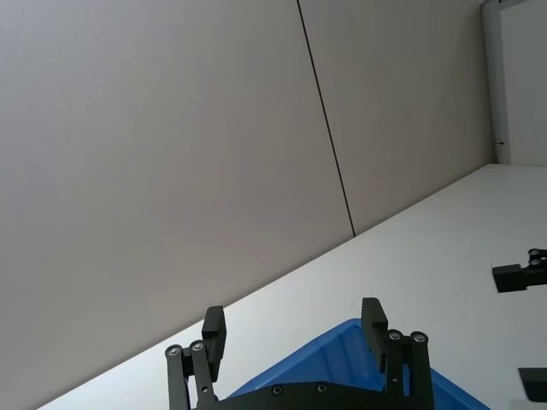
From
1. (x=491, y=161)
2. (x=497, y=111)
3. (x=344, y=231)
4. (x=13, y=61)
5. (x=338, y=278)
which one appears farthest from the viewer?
(x=491, y=161)

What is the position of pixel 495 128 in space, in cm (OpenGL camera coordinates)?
(53.5, 17.3, -80.9)

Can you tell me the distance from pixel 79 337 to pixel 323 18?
63.4 centimetres

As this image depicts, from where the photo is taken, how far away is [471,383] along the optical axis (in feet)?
1.048

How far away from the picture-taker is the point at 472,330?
0.377 m

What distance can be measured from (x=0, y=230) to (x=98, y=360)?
228 millimetres

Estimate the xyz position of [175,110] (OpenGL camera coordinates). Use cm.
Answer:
(-14.5, 13.0, -49.0)

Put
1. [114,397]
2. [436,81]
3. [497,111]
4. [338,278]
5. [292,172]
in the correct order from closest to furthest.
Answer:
[114,397]
[338,278]
[292,172]
[436,81]
[497,111]

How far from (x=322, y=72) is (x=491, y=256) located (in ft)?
1.324

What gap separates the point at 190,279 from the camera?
538mm

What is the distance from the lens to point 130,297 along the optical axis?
499 mm

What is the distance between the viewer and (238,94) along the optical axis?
53.1 cm

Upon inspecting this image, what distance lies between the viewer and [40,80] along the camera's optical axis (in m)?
0.410

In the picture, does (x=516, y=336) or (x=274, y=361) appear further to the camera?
(x=274, y=361)

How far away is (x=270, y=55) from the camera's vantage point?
1.792 feet

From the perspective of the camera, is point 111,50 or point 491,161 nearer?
point 111,50

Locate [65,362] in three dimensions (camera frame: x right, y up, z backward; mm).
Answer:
(-295, -229, -469)

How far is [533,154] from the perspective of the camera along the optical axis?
2.464 ft

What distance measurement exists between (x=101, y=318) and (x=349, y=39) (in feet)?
2.024

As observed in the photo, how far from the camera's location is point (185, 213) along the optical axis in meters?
0.520

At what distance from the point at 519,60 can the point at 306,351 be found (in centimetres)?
76.7

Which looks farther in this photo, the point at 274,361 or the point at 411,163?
the point at 411,163

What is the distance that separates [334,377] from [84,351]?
365mm
